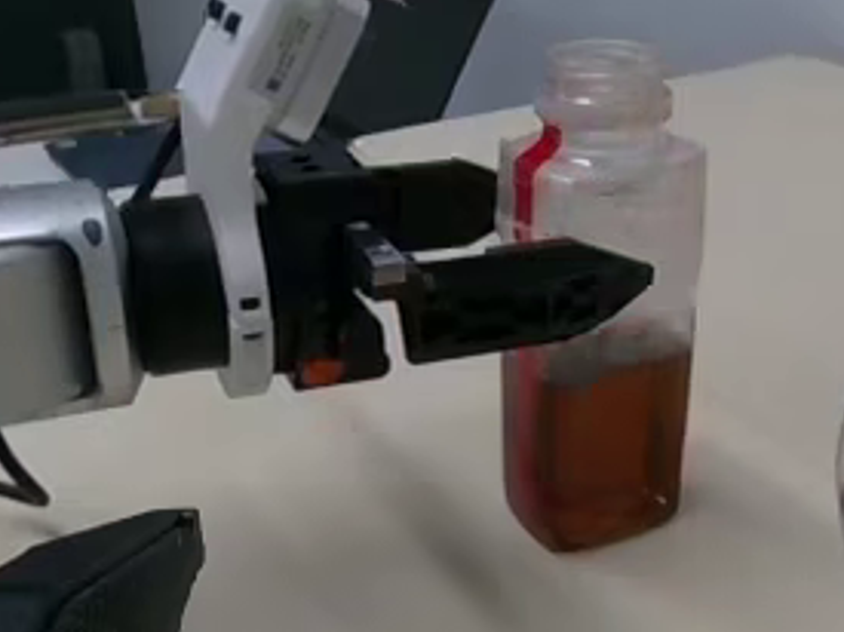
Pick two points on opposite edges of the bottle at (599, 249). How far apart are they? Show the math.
True size ≈ 15.7 cm
Opposite edges: (586, 548), (609, 40)
Apparent size = √((609 − 586)² + (548 − 40)²) = 509 px
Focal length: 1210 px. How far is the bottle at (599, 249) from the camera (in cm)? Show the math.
Depth = focal length × true size / apparent size = 1210 × 15.7 / 509 = 37.3 cm
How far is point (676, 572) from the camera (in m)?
0.384
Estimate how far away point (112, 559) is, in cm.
8.4
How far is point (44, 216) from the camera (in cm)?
28.8
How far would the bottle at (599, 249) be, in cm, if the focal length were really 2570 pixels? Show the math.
Depth = focal length × true size / apparent size = 2570 × 15.7 / 509 = 79.3 cm
